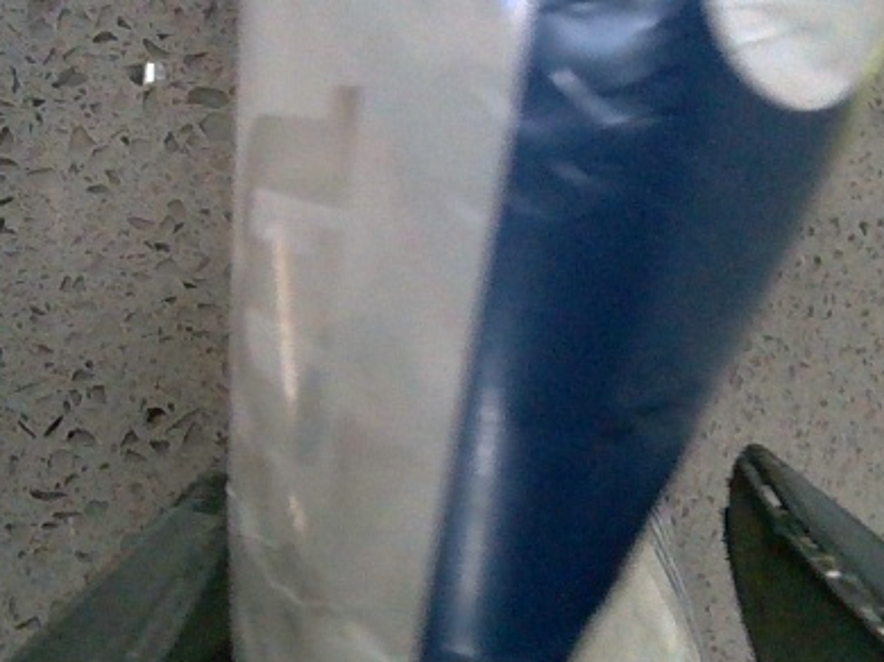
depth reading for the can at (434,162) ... 6.8 cm
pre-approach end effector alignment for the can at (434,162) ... left by 0.6 cm; up by 4.2 cm
